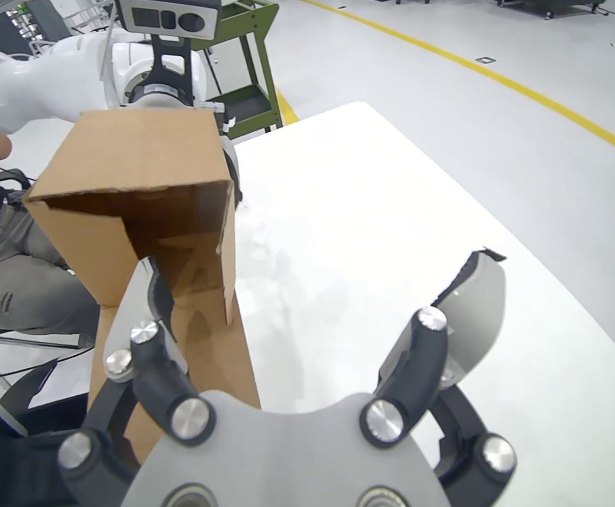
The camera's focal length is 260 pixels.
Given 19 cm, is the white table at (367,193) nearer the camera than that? No.
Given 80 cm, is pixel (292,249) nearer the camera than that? Yes.
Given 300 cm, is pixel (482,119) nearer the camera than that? Yes.
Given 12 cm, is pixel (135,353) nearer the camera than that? Yes.
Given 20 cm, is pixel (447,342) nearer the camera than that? Yes.
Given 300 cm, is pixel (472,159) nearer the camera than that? Yes.
